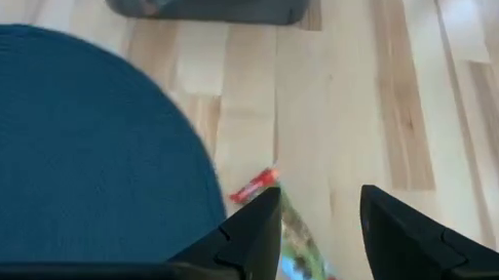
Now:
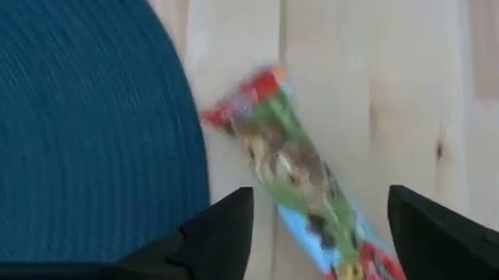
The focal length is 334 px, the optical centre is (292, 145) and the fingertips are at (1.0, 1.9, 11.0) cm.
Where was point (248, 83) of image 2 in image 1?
[256, 178]
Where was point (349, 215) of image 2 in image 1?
[320, 259]
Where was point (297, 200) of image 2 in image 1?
[288, 249]
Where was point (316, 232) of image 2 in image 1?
[300, 269]
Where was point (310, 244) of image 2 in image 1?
[296, 278]
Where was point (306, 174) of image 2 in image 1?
[294, 231]
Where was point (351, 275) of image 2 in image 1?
out of view
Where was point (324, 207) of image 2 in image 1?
[305, 252]
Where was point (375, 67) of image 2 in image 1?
[332, 167]
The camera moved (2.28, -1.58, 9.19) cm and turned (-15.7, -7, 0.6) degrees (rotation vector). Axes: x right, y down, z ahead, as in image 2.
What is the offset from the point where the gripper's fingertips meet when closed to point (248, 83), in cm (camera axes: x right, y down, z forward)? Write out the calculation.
Same point in image 1: (256, 178)
Lens distortion: small
Without the rotation = (256, 178) rotated by (15.7, 7, -0.6) degrees = (297, 86)
Shift in x = 297 - 248 = 49 px
Pixels from centre = 297 - 292 = 5 px
Depth = (focal length × move right - pixels from centre × move ahead) / shift = (334 × 2.28 - 5 × 9.19) / 49 = (761.52 - 45.95) / 49 = 715.57 / 49 = 14.6 cm
Right of the camera = (x - centre x) × depth / focal length = (248 - 292) × 14.6 / 334 = -1.9 cm
Down from the camera = (y - centre y) × depth / focal length = (83 - 145) × 14.6 / 334 = -2.7 cm
From the fingertips = (right, down, depth) - fingertips = (-1.9, -2.7, 14.6) - (1.0, 1.9, 11.0) = (-2.9, -4.6, 3.6) cm
Would the fingertips close on that exact spot? no
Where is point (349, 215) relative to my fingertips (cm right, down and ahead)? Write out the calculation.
Same point in image 1: (320, 259)
Lens distortion: small
Without the rotation = (320, 259) rotated by (15.7, 7, -0.6) degrees = (360, 164)
Shift in y = 164 - 215 = -51 px
Pixels from centre = 164 - 145 = 19 px
Depth = (focal length × move down - pixels from centre × move ahead) / shift = (334 × (-1.58) - 19 × 9.19) / (-51) = (-527.72 - 174.61) / (-51) = -702.33 / (-51) = 13.8 cm
Right of the camera = (x - centre x) × depth / focal length = (349 - 292) × 13.8 / 334 = 2.4 cm
Down from the camera = (y - centre y) × depth / focal length = (215 - 145) × 13.8 / 334 = 2.9 cm
From the fingertips = (right, down, depth) - fingertips = (2.4, 2.9, 13.8) - (1.0, 1.9, 11.0) = (1.4, 1.0, 2.8) cm
Would the fingertips close on that exact spot? no
